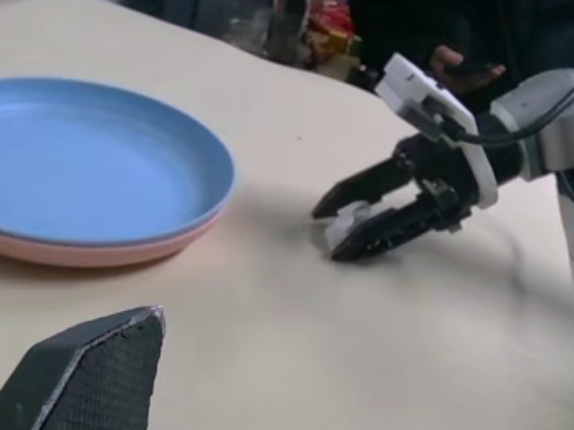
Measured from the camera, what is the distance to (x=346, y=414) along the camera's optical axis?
0.30m

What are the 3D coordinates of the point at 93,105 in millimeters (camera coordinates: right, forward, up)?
(-139, 488, 79)

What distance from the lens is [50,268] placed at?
346mm

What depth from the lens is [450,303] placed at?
41.2 cm

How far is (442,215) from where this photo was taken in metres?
0.41

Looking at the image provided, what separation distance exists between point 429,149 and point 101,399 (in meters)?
0.36

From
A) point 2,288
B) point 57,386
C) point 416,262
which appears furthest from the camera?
point 416,262

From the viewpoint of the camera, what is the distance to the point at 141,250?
1.148 ft

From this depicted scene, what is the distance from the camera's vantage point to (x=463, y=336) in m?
0.38

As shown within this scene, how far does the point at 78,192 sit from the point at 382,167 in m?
0.20

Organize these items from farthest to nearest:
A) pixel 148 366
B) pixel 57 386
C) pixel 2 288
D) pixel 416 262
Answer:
pixel 416 262 → pixel 2 288 → pixel 148 366 → pixel 57 386

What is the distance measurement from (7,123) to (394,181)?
26.2cm

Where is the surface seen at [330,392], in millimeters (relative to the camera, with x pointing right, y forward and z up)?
(21, 314, -87)

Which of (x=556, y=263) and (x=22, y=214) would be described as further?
(x=556, y=263)

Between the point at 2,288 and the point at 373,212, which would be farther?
the point at 373,212

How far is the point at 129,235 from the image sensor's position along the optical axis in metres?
0.38

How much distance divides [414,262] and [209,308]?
0.531ft

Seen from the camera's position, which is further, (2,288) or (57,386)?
(2,288)

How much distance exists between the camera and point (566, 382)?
0.37m

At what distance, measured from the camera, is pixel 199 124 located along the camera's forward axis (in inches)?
18.52

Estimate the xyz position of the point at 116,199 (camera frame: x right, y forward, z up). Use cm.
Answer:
(-10.4, 40.9, 0.9)

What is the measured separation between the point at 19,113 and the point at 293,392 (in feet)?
0.94

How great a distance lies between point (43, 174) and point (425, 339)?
253mm
